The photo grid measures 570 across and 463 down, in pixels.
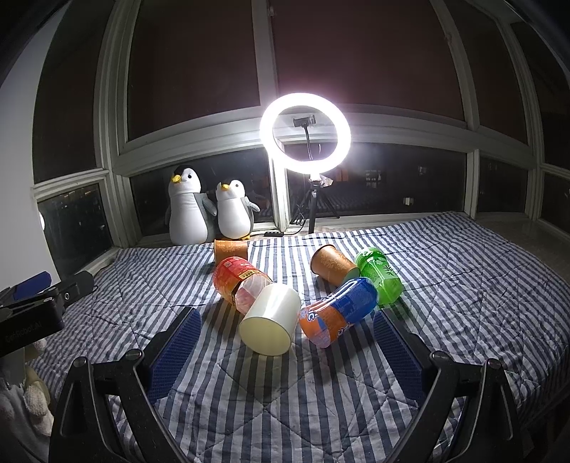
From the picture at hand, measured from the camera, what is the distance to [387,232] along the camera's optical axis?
0.654 meters

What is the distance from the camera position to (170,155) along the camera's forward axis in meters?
0.702

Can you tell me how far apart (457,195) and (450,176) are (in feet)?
0.356

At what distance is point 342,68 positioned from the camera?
60.6 centimetres

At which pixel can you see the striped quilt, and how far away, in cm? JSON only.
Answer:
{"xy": [445, 285], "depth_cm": 37.3}

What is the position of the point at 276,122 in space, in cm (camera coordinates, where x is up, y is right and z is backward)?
(41.3, -3.3, -64.8)

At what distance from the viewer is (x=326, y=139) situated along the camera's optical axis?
68.0 centimetres

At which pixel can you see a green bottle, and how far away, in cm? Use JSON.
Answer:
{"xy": [379, 274], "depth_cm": 36.0}

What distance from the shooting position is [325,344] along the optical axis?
0.927 feet

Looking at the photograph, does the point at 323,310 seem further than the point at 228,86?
No

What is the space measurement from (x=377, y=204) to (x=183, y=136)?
2.632ft

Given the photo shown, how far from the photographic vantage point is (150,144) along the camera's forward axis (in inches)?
26.56

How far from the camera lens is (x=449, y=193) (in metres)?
0.797

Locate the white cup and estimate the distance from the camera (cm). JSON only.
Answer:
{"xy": [271, 321], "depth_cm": 26.6}

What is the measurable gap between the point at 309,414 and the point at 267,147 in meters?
0.667

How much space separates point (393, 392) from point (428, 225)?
0.607m

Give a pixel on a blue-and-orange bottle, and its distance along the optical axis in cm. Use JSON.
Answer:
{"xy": [338, 310], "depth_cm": 28.9}

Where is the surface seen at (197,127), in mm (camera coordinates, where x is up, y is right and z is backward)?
(432, -323, -665)

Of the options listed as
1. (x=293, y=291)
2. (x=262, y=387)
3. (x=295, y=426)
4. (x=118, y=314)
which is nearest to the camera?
(x=295, y=426)

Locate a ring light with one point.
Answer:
(305,133)

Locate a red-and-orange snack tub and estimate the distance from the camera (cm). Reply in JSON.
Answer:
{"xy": [235, 281], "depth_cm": 35.8}

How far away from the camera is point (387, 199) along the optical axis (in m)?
0.823

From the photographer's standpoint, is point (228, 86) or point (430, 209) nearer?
point (228, 86)
